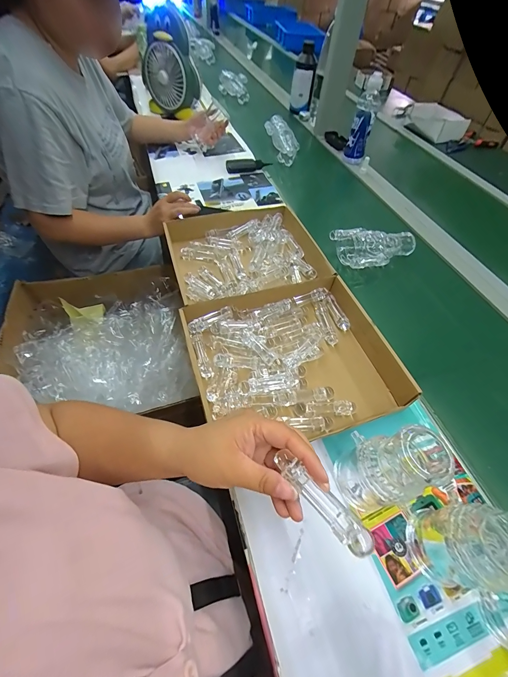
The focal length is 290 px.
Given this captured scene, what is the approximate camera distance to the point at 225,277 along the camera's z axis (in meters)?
0.650

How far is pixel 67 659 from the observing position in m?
0.165

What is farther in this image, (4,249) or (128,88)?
(4,249)

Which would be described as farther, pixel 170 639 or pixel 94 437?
pixel 94 437

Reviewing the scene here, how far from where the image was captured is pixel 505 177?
3.468 ft

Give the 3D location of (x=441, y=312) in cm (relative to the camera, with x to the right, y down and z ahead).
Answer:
(43.9, -6.2, 68.5)

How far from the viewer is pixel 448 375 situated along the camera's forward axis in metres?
0.674

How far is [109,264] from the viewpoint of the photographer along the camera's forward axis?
0.911 m

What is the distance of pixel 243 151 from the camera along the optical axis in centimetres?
104.2

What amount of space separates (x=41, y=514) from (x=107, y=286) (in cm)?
70.2

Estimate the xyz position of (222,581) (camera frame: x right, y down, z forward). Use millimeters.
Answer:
(-42, 324, 391)

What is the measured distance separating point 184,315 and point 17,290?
1.767 ft

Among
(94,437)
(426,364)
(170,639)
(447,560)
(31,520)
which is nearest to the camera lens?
(31,520)

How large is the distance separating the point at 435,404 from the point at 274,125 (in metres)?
1.051

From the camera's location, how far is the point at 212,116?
93.2 cm

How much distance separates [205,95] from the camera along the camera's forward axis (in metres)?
1.236

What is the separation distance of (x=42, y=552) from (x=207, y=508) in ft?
1.100

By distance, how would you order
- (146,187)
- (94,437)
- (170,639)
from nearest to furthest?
(170,639) < (94,437) < (146,187)

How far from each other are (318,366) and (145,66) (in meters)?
1.431

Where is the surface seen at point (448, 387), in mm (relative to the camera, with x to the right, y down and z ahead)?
(446, 113, 674)

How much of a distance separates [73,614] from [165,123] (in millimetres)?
1253

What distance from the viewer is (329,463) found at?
43.1cm
